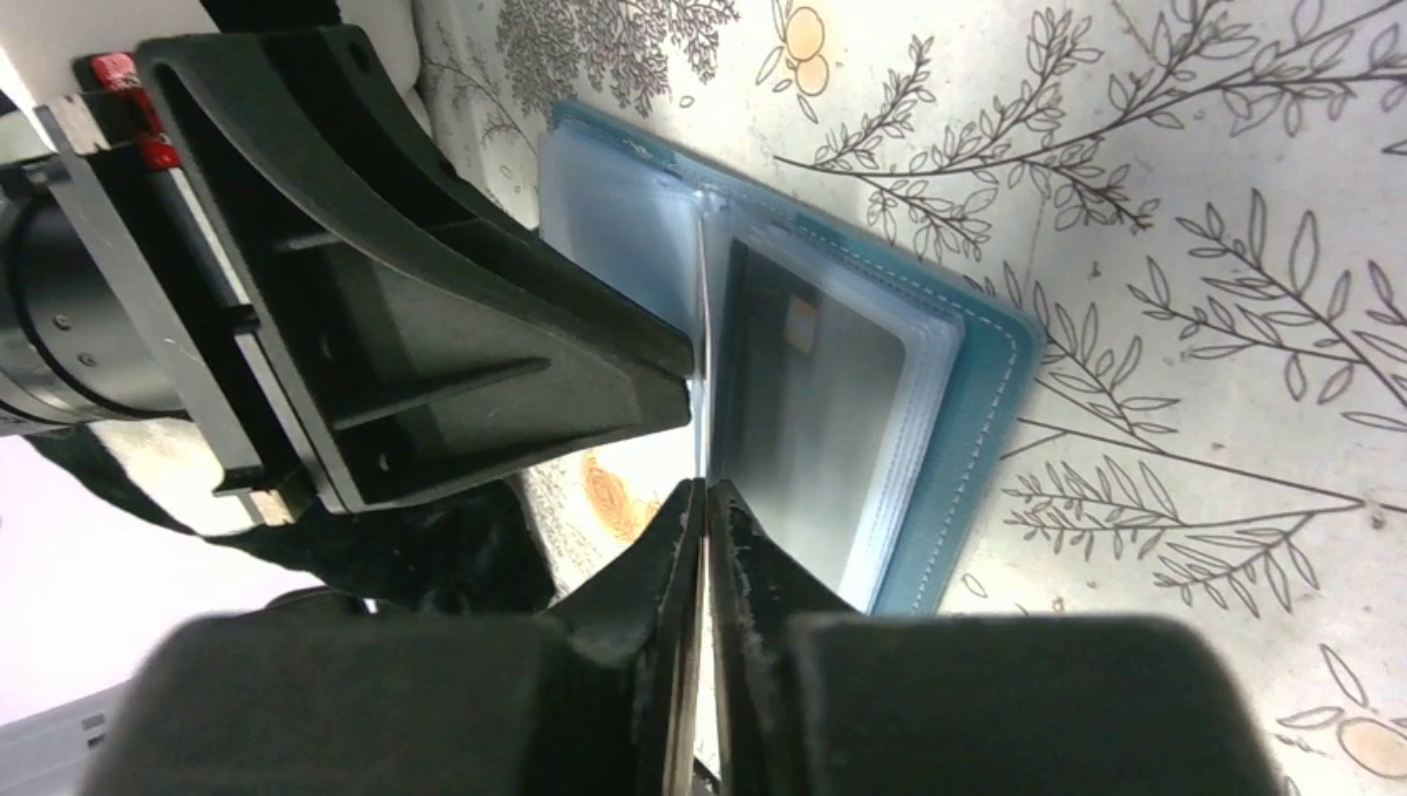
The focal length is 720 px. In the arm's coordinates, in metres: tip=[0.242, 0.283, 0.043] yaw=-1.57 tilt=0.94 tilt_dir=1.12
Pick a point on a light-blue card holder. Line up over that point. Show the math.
Light-blue card holder: pixel (983, 398)
Going straight down, the gripper lands at: (813, 443)
Error right in the image ≈ 0.037 m
Error up in the image ≈ 0.026 m
Image right, in the arm's axes = (cos(yaw), sin(yaw)) = (cos(-1.57), sin(-1.57)) = (0.001, -1.000)
Image up, in the arm's axes = (-sin(yaw), cos(yaw)) = (1.000, 0.001)
Move = error right × image right + error up × image up = 0.037 × (0.001, -1.000) + 0.026 × (1.000, 0.001) = (0.026, -0.037) m
Goal = tip + move = (0.242, 0.283) + (0.026, -0.037) = (0.268, 0.246) m
Distance to move = √(0.026² + (-0.037)²) = 0.045 m
Lined up to begin with (within 0.02 m)? 0.045 ≥ 0.02, so no
